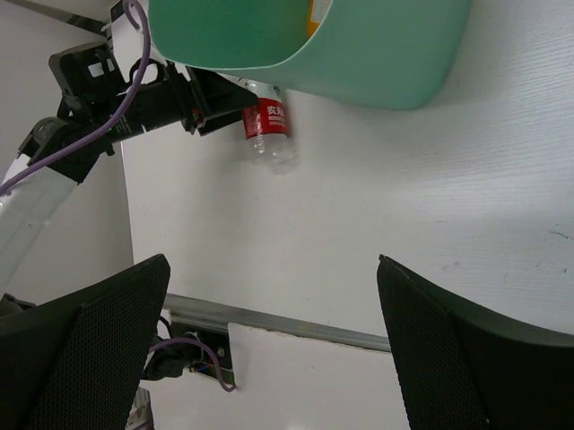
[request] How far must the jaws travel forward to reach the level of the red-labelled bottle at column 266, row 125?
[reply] 35.3 centimeters
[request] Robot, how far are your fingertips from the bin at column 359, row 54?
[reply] 17.9 centimeters
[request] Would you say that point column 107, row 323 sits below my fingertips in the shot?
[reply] yes
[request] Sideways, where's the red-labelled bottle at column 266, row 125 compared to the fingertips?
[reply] 2.6 centimeters to the left
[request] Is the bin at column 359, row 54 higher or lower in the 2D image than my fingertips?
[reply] higher
